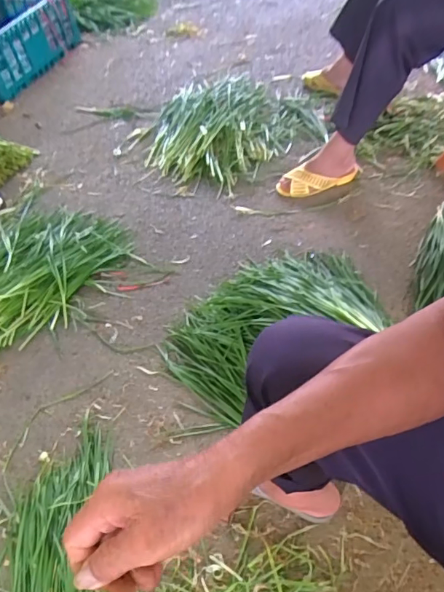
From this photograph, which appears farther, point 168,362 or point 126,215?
point 126,215

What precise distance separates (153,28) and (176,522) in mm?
2363

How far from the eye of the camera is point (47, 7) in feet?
6.980

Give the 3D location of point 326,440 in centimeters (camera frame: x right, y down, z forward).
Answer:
(8.0, 11.1, 34.7)

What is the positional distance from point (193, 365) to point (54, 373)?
0.316 metres

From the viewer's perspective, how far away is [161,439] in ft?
3.035

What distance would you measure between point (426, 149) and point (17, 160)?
49.86 inches

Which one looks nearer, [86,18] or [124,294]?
[124,294]

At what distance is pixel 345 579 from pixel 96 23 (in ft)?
8.090

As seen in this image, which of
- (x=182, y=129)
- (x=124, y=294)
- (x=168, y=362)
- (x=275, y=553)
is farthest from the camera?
(x=182, y=129)

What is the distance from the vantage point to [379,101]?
124.4 cm

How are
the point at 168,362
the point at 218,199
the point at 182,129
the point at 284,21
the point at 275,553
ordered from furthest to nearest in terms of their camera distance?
the point at 284,21 → the point at 182,129 → the point at 218,199 → the point at 168,362 → the point at 275,553

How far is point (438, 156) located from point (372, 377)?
122.6 cm

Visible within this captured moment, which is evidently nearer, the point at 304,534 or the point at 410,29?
the point at 304,534

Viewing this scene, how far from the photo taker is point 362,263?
117.5cm

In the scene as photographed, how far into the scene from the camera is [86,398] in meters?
1.013

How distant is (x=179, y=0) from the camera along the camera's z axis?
2.412 metres

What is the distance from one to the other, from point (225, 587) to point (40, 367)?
63.8 cm

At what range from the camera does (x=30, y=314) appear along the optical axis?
117.3 cm

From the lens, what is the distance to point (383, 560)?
0.716 meters

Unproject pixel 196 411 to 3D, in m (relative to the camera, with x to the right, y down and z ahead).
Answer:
(-0.051, 0.242, 0.957)

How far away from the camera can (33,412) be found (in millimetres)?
1009

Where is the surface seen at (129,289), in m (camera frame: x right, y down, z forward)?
(-0.231, -0.009, 1.225)
